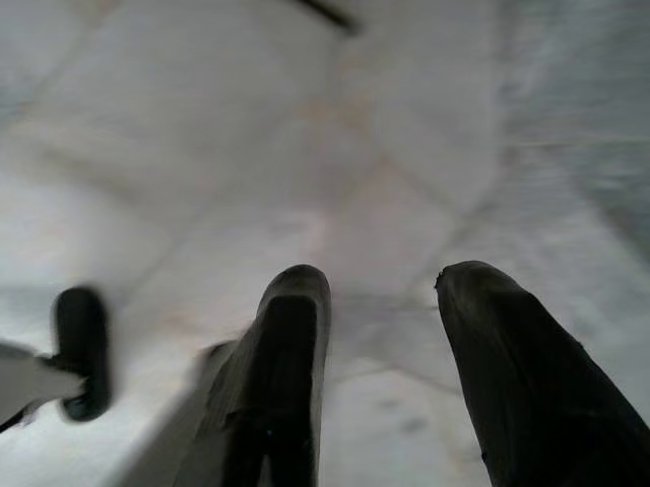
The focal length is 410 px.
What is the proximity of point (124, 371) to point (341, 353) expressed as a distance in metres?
0.336

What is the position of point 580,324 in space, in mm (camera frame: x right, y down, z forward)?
(403, 134, 646)

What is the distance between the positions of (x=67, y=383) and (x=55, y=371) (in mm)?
30

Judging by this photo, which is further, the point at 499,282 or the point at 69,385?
the point at 69,385

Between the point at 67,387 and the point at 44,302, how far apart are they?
153mm

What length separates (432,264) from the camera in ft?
2.078

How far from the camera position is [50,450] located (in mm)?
633

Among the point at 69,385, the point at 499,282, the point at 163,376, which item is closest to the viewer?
the point at 499,282

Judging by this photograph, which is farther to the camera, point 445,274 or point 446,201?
point 446,201

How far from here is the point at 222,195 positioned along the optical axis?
637mm

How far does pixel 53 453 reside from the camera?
63.3 centimetres

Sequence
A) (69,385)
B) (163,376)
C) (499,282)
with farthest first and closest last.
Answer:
(163,376)
(69,385)
(499,282)

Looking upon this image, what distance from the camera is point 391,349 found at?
63.2cm

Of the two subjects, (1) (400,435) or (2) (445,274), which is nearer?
(2) (445,274)

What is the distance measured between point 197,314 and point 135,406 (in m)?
0.171

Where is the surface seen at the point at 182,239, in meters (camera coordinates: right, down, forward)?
(-0.220, 0.002, 0.635)

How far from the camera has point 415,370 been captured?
631 millimetres

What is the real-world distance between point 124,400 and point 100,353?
83mm

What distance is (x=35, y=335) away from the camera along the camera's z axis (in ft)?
2.083

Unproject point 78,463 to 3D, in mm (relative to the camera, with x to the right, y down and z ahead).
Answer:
(-378, 345, 632)

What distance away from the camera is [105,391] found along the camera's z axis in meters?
0.622

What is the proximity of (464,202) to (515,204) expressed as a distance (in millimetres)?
77

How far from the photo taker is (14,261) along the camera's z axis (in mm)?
638
